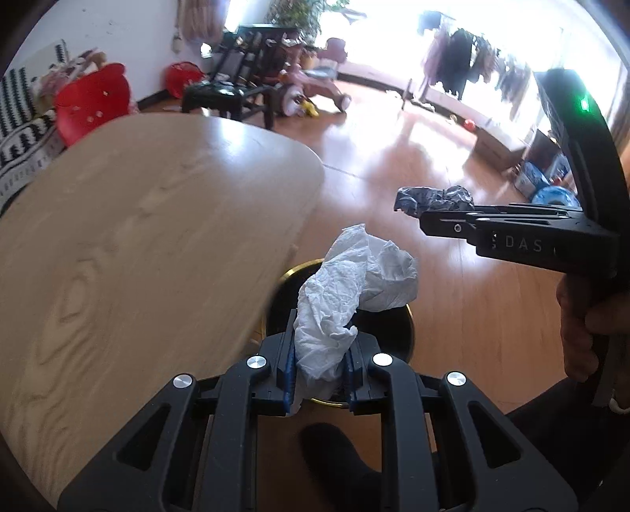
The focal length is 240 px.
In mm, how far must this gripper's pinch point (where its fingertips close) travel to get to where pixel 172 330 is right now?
94

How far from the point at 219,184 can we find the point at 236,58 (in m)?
2.40

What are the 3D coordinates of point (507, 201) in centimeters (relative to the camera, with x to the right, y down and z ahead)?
(143.3, -39.8, 136.7)

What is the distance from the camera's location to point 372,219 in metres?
0.91

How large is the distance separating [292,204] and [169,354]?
0.16 m

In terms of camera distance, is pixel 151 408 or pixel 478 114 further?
pixel 478 114

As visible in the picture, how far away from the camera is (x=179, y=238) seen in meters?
0.17

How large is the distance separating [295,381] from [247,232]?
0.14m

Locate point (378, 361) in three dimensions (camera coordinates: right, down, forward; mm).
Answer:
(21, 36, 75)

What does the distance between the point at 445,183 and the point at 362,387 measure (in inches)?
57.79

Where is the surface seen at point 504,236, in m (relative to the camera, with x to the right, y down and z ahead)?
(0.096, -0.009, 0.095)

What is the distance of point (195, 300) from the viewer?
14.8cm

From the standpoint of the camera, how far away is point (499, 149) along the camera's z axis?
5.140 ft

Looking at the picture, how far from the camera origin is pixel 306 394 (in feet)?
0.28

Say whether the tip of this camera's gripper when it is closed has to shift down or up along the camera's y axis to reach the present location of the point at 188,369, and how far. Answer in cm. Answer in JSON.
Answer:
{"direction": "down", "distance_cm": 3.5}

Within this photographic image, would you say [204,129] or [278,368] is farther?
[204,129]

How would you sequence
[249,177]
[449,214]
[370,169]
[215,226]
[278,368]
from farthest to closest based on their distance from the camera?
[370,169]
[249,177]
[215,226]
[449,214]
[278,368]

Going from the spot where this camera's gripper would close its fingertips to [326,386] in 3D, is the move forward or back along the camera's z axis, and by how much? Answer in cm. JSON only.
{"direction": "back", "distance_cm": 4.7}

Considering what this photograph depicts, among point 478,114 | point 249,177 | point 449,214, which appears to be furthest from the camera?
point 478,114

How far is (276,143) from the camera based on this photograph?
287 millimetres

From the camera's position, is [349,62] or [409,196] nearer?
[409,196]

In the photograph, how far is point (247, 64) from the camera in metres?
1.01

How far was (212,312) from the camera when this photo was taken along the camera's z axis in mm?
146

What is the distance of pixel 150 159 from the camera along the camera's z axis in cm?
23.5

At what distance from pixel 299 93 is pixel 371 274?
1.60m

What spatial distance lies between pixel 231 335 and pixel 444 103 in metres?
3.39

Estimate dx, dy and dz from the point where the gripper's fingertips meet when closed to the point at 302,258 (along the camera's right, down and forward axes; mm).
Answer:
(-42, -25, 612)
